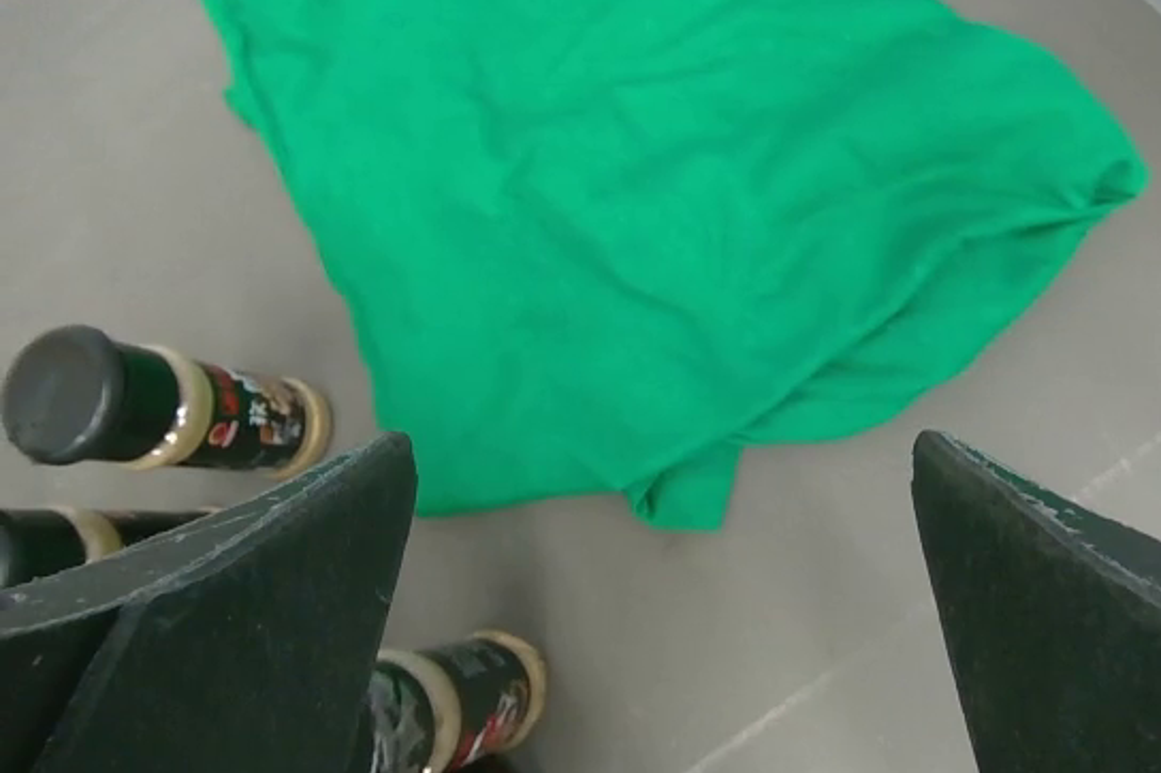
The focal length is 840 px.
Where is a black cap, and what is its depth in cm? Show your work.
Pixel: (65, 383)
Opposite edges: (62, 327), (62, 464)
Span in pixels = 464 − 327 = 137 px
Real span ≈ 4.0 cm
Distance from the camera = focal length × real span / span in pixels = 840 × 4.0 / 137 = 24.5 cm
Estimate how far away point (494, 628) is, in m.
0.305
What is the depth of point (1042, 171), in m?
0.276
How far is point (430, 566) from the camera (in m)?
0.315
